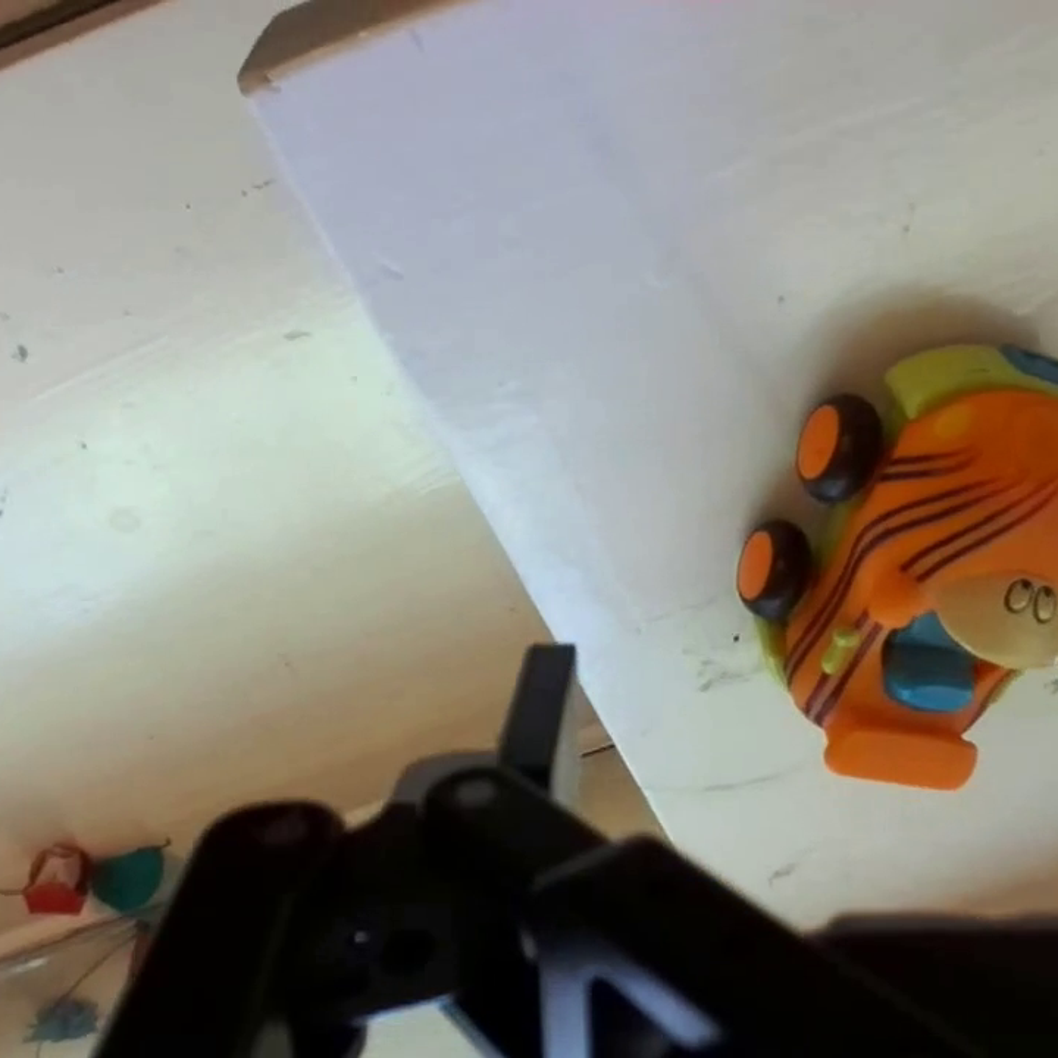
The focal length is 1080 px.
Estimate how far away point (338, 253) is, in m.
0.250
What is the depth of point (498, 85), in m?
0.232
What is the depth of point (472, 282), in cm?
25.9
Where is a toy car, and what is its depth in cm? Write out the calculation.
Position in the image: (986, 497)
Edges: (808, 415), (1042, 665)
Size in pixels = √((1042 − 808)² + (665 − 415)²) = 342 px
Real size ≈ 8.8 cm
Distance = focal length × real size / size in pixels = 1080 × 8.8 / 342 = 27.8 cm
